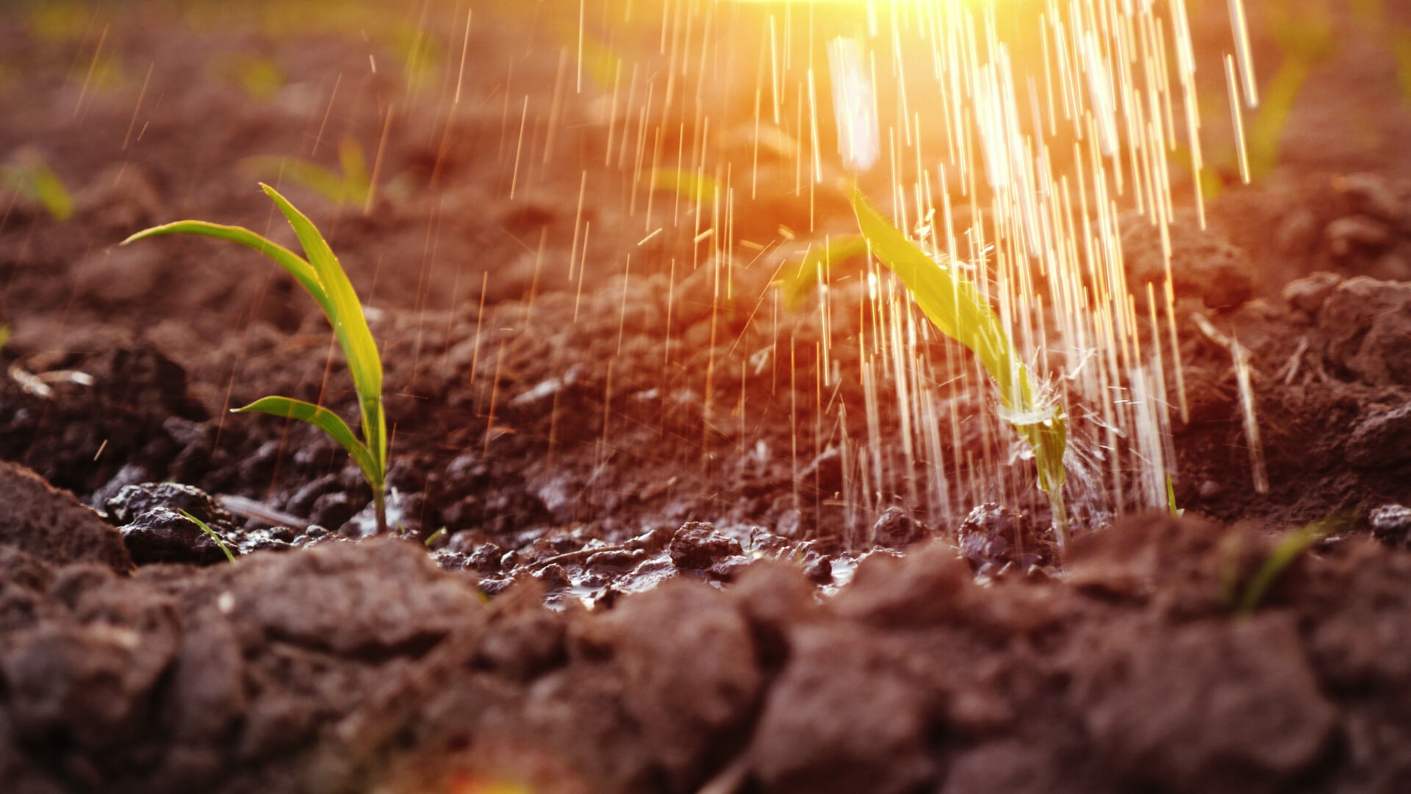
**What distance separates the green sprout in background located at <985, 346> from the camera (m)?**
roughly 0.260 m

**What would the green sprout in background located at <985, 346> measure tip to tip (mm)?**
roughly 115 mm

